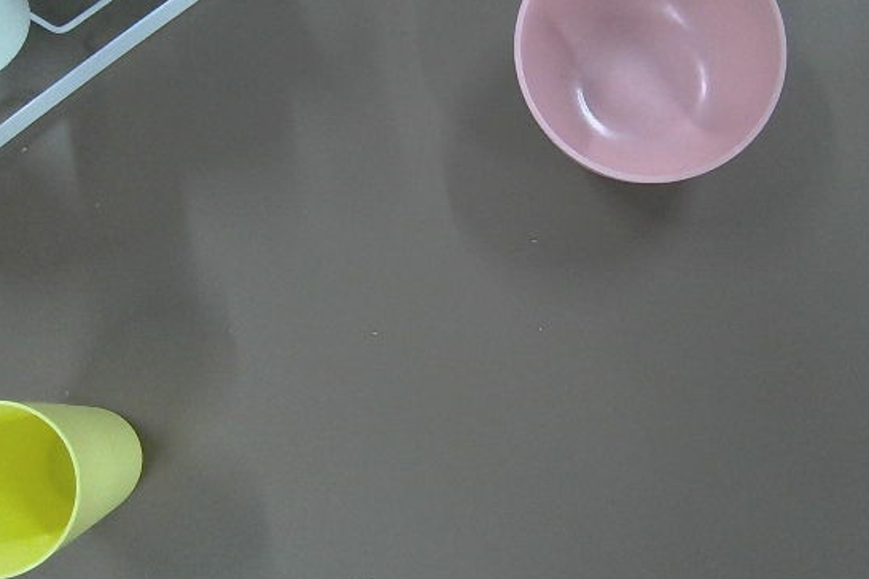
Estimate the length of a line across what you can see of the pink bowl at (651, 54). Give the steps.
True size ≈ 13.4 cm
Edges: (514, 50), (785, 50)
Size in pixels = 785 − 514 = 271 px
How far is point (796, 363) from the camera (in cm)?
40.5
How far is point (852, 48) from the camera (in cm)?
42.0
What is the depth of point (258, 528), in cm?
39.3
